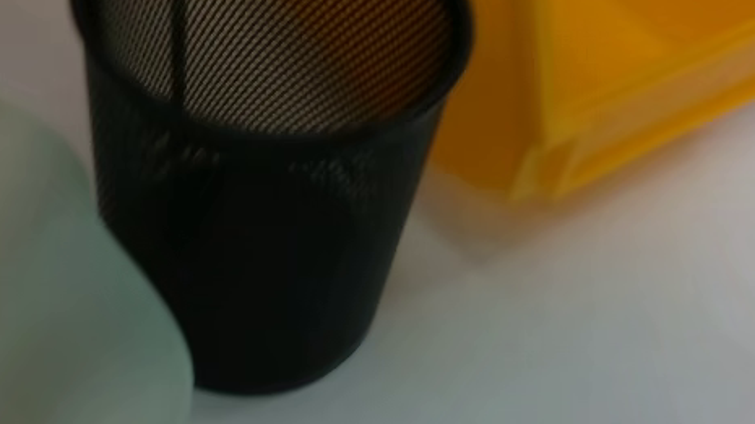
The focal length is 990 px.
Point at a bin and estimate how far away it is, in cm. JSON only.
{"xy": [621, 30], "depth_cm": 36.5}
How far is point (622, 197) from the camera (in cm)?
32.8
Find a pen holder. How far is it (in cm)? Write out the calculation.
Position in the image: (263, 207)
Endpoints: (93, 155), (427, 155)
Apparent size = 427 - 93 = 334 px
Real size ≈ 7.5 cm
Distance from the camera = focal length × real size / apparent size = 990 × 7.5 / 334 = 22.2 cm
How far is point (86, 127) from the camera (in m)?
0.317
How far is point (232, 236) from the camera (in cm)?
21.4
